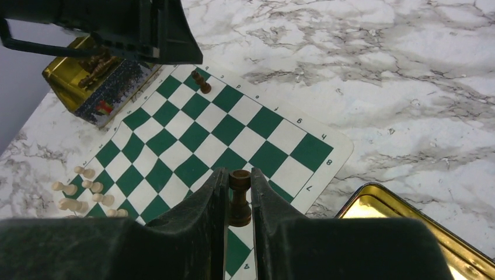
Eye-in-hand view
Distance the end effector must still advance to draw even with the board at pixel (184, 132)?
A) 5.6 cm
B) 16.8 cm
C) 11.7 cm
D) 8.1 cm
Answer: B)
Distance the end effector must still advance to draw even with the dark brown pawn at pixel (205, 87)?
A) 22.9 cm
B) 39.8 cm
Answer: A)
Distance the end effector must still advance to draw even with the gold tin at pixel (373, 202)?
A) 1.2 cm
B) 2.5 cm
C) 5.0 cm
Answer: B)
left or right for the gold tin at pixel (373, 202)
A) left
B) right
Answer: B)
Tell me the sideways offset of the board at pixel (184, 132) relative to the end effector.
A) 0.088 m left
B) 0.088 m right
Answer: A)
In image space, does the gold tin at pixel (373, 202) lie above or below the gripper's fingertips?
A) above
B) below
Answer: B)
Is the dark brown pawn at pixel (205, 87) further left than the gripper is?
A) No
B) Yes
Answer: B)
